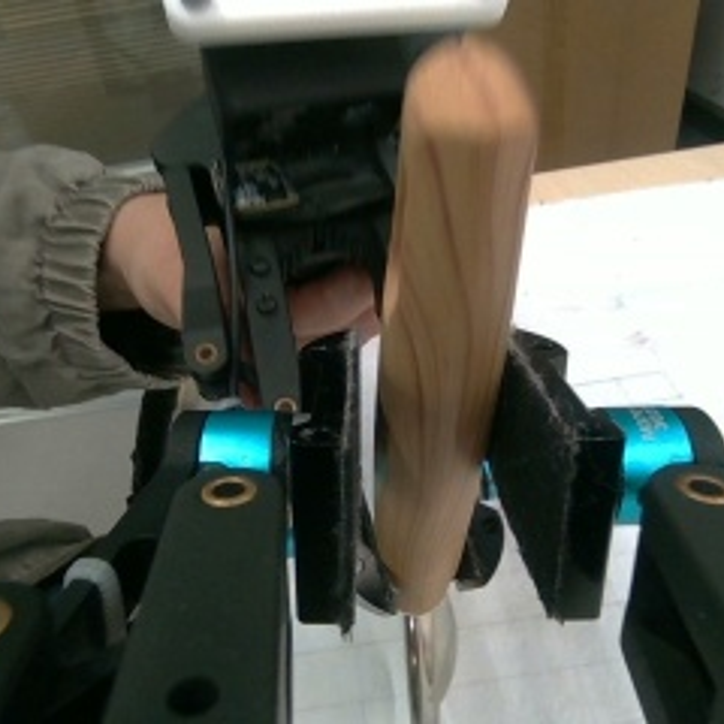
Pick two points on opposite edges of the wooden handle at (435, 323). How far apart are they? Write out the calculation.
Real size: about 1.6 cm
Opposite edges: (384, 318), (507, 331)
Size in the image = sqrt((507 - 384)^2 + (331 - 318)^2) = 124 px
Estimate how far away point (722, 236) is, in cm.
42.5
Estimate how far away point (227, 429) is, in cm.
8.1
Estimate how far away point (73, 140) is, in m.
2.444
